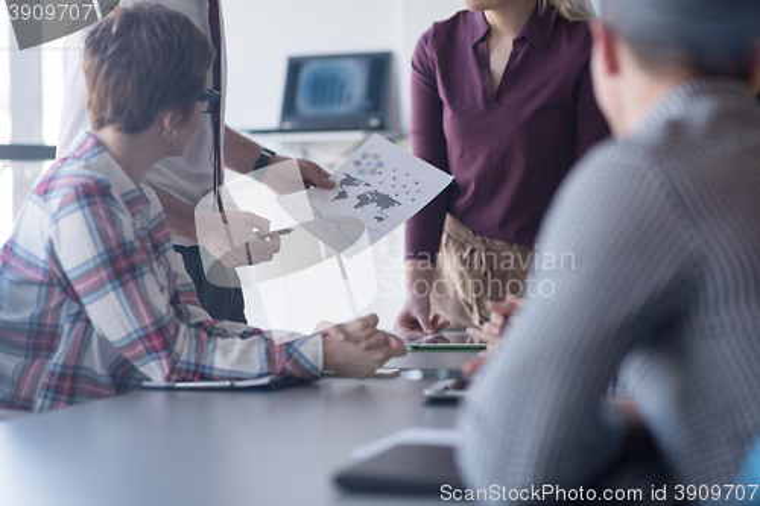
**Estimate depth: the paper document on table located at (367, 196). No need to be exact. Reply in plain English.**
Looks like 7 feet.

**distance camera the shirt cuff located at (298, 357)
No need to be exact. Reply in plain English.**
Approximately 6 feet.

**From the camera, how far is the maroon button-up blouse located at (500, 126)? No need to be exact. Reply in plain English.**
Around 7 feet.

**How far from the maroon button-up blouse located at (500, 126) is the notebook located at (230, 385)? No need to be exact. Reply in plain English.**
Around 3 feet, point to point.

